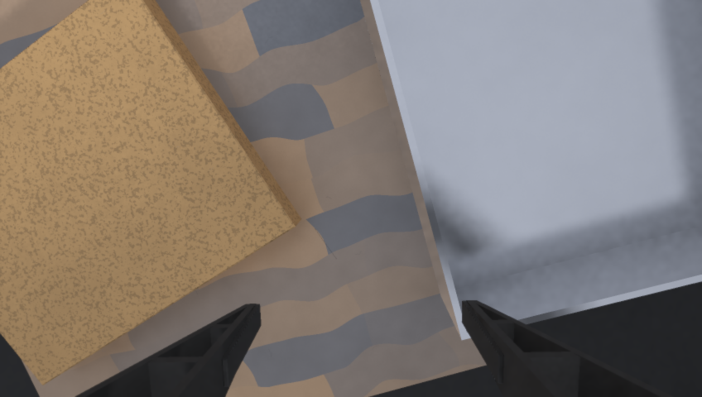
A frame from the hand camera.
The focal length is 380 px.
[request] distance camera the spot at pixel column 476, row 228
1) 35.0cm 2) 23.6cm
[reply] 2)
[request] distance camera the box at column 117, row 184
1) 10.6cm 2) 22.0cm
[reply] 2)
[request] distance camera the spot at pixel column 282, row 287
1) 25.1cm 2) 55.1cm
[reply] 1)
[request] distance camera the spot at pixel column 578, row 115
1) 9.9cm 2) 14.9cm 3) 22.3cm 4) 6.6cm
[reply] 3)
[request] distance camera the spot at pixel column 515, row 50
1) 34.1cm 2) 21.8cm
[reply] 2)
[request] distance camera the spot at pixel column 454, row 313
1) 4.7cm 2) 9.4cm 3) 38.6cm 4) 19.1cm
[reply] 4)
